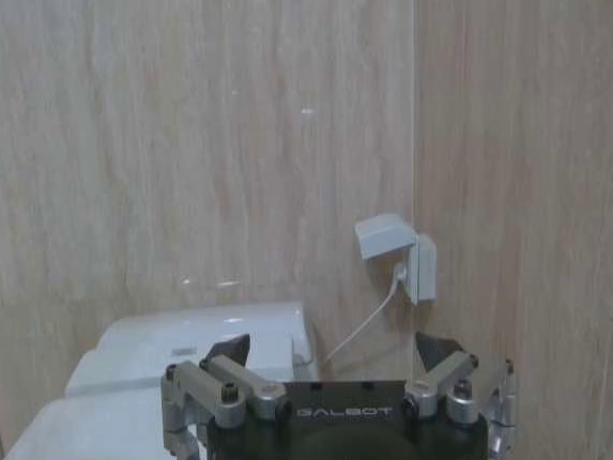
[request] which one closer to camera, the spot at pixel column 433, row 35 or the lid at column 93, row 447?
[reply] The lid at column 93, row 447.
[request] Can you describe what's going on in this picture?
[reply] A robot gripper is facing a bathroom wall covered in shiny beige, wood-like panels. A white toilet sits at the lower left, and a white outlet with its cover flipped up is mounted near the corner with a cord plugged in. The gripper's fingers are empty.
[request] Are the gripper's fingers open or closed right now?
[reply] Open, with nothing between them.
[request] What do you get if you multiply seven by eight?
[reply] Fifty-six
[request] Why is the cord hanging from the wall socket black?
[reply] The cord is actually white, not black.
[request] what is distance of the spot at pixel column 18, row 168 to the camera
No need to be exact.
[reply] Roughly 77 centimeters.
